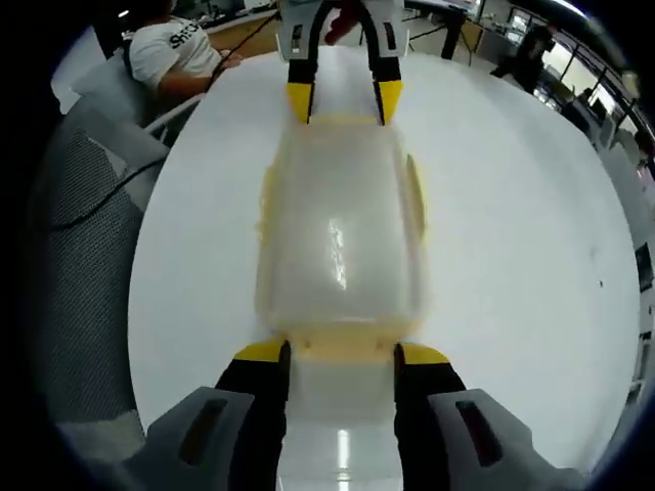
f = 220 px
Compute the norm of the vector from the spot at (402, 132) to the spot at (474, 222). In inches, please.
Straight line: 4.3 in.

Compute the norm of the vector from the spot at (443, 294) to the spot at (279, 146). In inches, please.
Straight line: 7.1 in.

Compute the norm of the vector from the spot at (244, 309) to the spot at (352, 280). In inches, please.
Straight line: 2.9 in.

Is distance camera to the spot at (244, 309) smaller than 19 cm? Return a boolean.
true

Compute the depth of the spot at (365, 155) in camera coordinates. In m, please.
It's about 0.171 m away.

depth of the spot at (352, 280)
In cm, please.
The camera is 13.8 cm from the spot at (352, 280).

